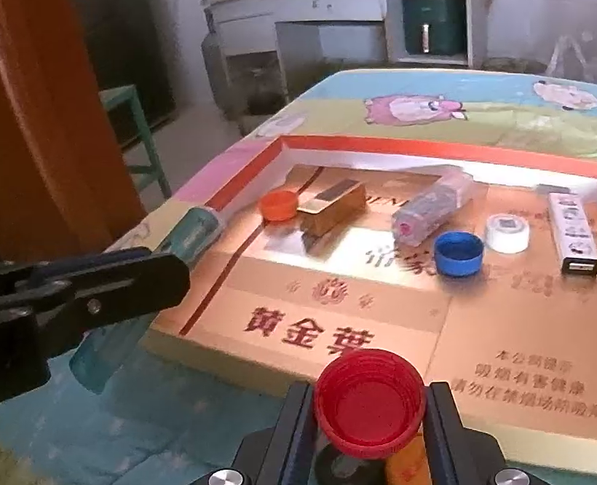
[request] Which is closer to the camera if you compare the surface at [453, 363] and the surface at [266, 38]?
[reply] the surface at [453, 363]
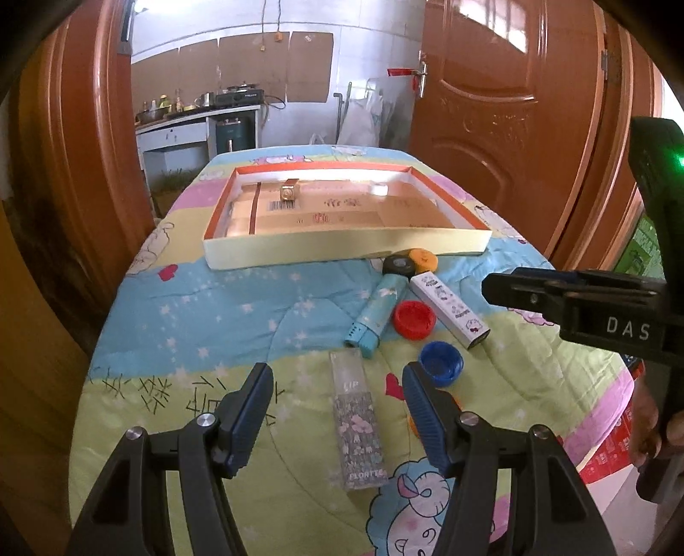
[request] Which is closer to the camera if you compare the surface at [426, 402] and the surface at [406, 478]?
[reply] the surface at [426, 402]
